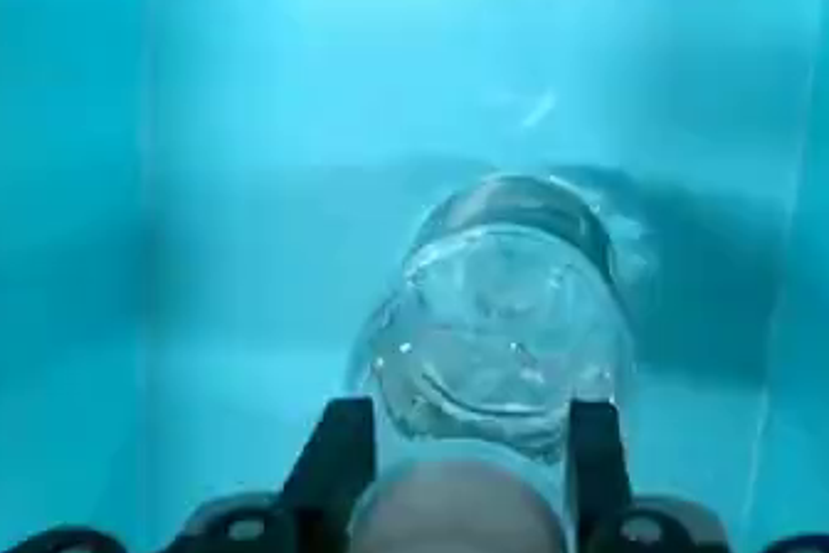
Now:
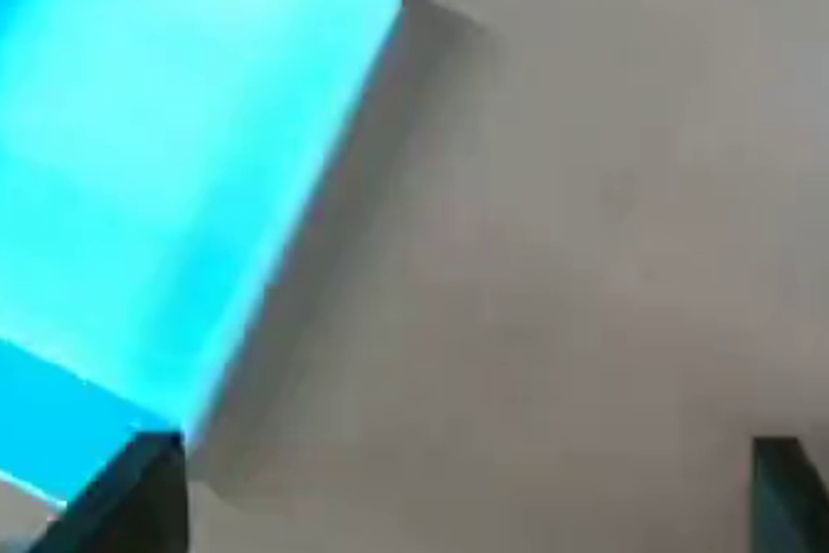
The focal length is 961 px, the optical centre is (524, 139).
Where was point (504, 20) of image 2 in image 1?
out of view
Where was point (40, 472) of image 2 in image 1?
out of view
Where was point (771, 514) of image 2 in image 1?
on the gripper
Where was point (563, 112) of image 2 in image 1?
out of view
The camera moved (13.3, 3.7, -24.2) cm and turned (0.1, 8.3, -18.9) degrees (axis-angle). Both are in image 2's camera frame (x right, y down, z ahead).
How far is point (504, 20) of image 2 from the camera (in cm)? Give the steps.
In image 1: out of view, so can't triangulate
Estimated depth ≈ 54.8 cm
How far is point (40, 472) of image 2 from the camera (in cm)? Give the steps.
In image 1: out of view, so can't triangulate
Estimated depth ≈ 51.1 cm
